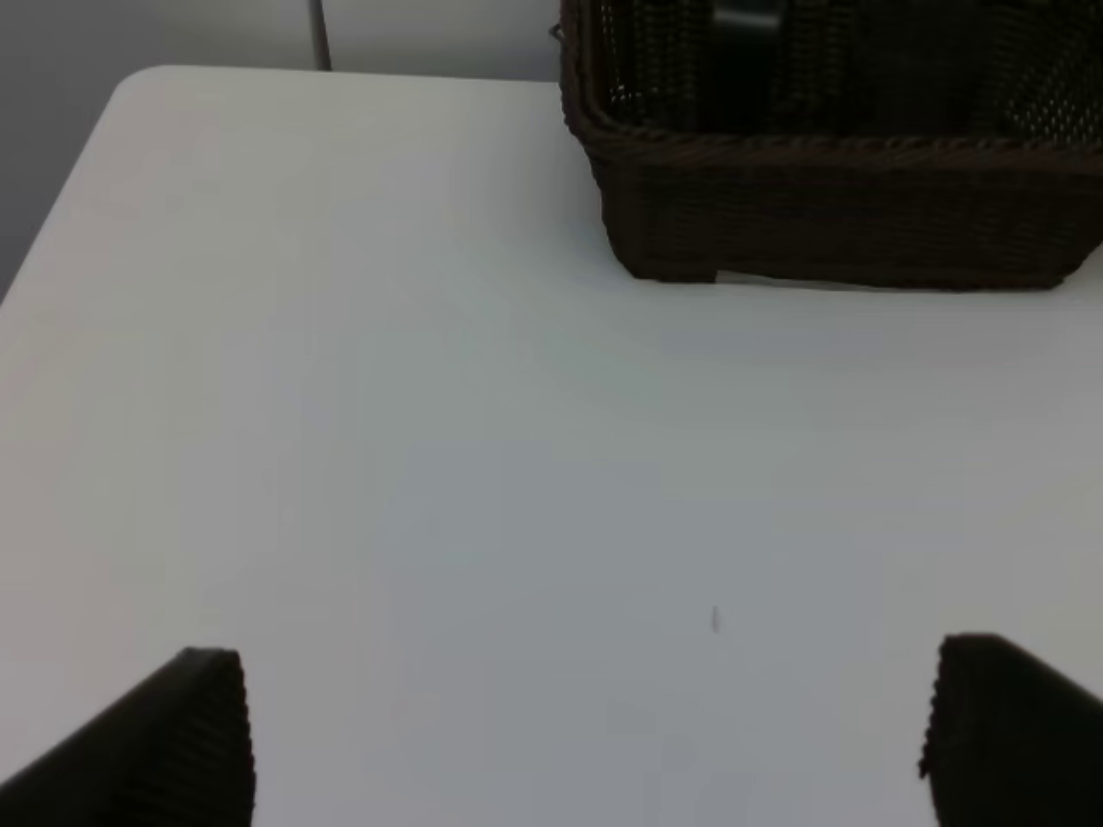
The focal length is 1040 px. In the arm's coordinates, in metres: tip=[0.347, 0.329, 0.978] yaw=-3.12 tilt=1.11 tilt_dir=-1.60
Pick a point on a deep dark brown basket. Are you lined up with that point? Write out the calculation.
Deep dark brown basket: pixel (829, 207)
Where the gripper would land if it went straight down: below the picture
Offset right in the picture ≈ 0.144 m
Offset up in the picture ≈ 0.330 m
Picture right, in the arm's axes = (cos(yaw), sin(yaw)) = (cos(-3.12), sin(-3.12)) = (-1.000, -0.022)
Picture up, in the arm's axes = (-sin(yaw), cos(yaw)) = (0.022, -1.000)
Move = offset right * picture right + offset up * picture up = 0.144 * (-1.000, -0.022) + 0.330 * (0.022, -1.000) = (-0.137, -0.333) m
Goal = tip + move = (0.347, 0.329) + (-0.137, -0.333) = (0.210, -0.004) m
Distance to move = sqrt((-0.137)^2 + (-0.333)^2) = 0.360 m
Lined up (within 0.02 m)? 0.360 >= 0.02, so no
